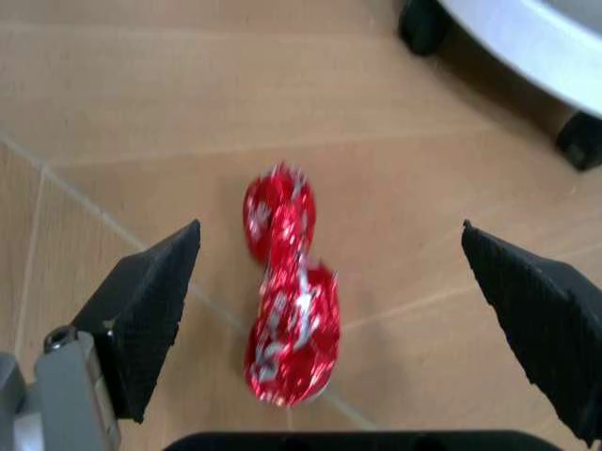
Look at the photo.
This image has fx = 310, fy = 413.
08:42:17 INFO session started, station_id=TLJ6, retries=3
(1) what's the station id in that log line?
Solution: the station id is TLJ6.
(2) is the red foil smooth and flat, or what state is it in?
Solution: crumpled and twisted
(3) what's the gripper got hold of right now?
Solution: nothing
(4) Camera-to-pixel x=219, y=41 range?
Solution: 33.4 cm.
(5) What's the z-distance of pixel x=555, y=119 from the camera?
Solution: 40.7 cm.
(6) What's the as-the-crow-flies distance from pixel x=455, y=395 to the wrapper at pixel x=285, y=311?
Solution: 13.2 cm.
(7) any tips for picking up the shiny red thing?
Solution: grip it lightly around the narrow middle so it doesn't get squashed or torn.
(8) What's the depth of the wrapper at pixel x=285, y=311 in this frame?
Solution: 18.1 cm.
